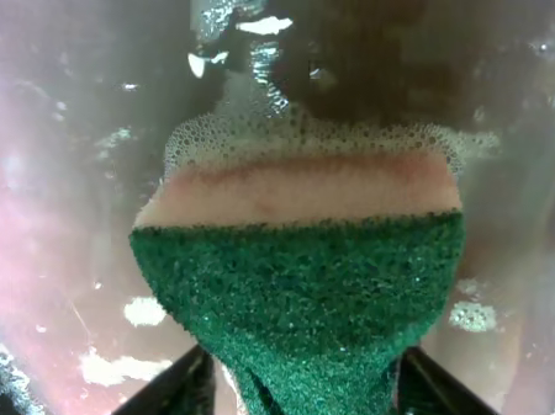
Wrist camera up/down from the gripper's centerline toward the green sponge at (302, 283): Up
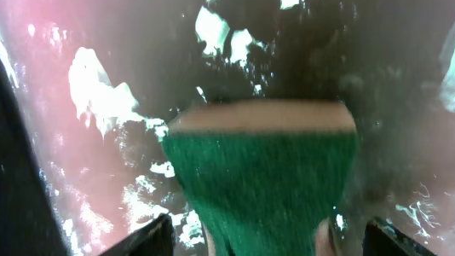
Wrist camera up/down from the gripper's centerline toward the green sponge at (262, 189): Up
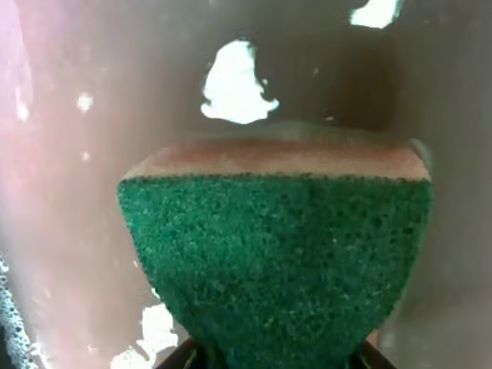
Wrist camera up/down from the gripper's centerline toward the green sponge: Up
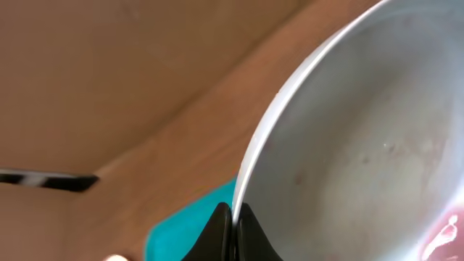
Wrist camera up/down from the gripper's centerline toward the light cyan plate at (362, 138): Up
